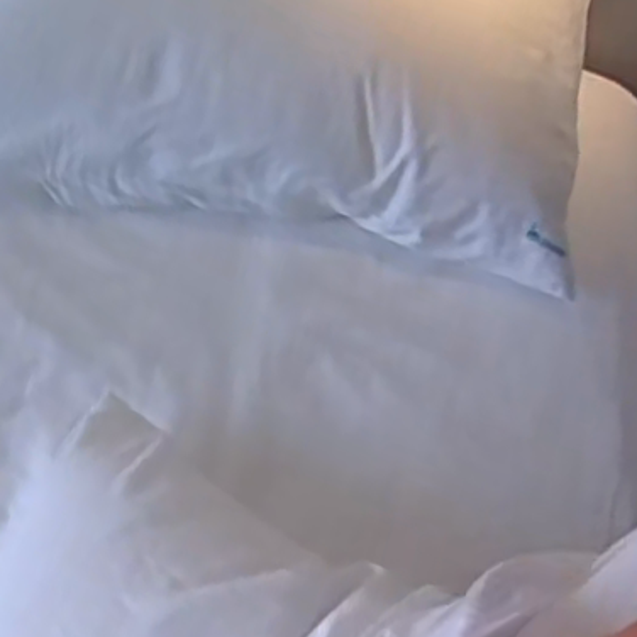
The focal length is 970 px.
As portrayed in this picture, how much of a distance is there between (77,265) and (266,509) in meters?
0.331

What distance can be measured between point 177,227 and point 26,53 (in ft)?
0.816

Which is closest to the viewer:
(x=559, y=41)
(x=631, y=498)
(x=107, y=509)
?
(x=107, y=509)

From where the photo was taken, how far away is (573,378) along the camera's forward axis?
98.1cm

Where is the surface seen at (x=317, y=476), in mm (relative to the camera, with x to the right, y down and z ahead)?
(-2, 140, 907)

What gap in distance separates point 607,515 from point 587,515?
0.059 feet

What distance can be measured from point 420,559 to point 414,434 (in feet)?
0.394

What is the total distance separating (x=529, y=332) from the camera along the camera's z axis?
99.5 centimetres

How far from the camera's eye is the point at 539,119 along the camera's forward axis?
3.370 ft

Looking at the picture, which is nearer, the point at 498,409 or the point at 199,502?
the point at 199,502

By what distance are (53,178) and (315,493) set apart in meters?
0.440

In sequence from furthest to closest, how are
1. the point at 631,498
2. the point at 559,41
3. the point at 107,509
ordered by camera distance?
the point at 559,41 > the point at 631,498 > the point at 107,509

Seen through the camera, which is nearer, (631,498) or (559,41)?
(631,498)

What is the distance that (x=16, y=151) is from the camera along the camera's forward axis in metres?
1.014

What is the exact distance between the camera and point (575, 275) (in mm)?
1000

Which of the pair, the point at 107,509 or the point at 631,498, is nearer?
the point at 107,509

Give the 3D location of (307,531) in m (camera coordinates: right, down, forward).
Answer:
(-0.011, 0.178, 0.863)

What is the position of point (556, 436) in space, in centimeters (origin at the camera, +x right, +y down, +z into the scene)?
(22.3, 10.7, 96.2)

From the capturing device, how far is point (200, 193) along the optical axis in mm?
1040

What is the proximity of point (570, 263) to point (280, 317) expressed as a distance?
29.5 centimetres

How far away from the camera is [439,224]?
3.277 ft

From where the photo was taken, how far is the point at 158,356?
3.164 ft

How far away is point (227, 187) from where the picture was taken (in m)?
1.031
